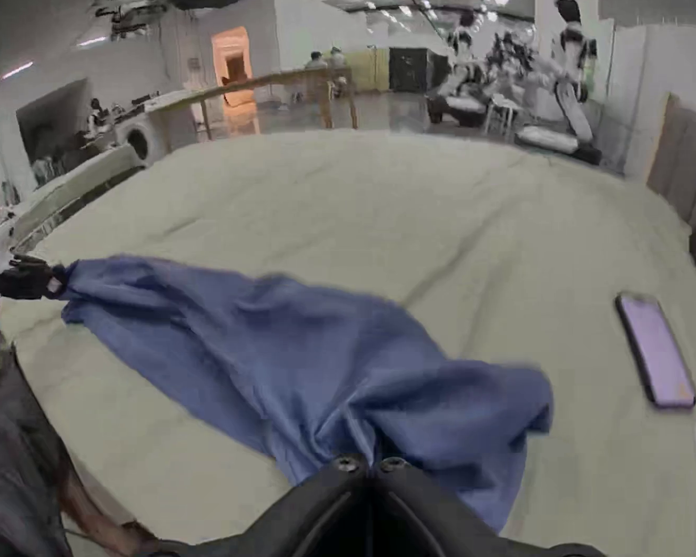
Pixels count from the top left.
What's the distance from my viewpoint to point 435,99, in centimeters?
about 314.1 cm
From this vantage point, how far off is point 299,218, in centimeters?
about 46.4 cm
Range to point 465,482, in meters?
about 0.122 m
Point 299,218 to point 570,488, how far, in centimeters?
about 47.2 cm
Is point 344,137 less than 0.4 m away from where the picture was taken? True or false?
false
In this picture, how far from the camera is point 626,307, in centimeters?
about 25.0 cm
